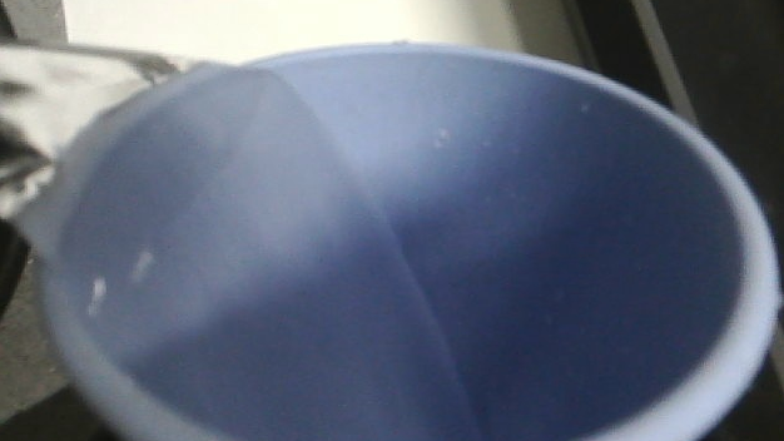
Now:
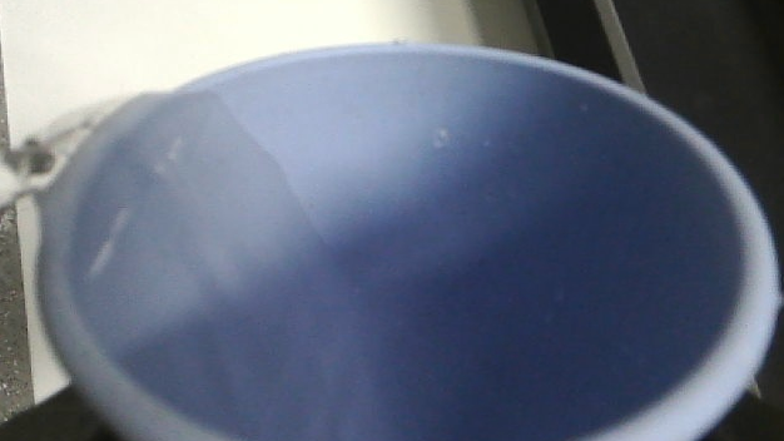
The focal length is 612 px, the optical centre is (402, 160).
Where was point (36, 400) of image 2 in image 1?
hidden
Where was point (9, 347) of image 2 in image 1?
hidden
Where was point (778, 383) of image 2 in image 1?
out of view
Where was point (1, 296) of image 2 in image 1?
hidden
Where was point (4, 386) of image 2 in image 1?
hidden
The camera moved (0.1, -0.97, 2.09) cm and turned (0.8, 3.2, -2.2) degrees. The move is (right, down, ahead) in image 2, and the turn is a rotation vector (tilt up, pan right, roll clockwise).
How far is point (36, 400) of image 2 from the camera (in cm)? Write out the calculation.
Same point in image 1: hidden, so can't triangulate
Depth by eye: about 32.8 cm
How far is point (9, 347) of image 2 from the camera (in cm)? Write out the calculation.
Same point in image 1: hidden, so can't triangulate
Depth by eye: about 32.2 cm
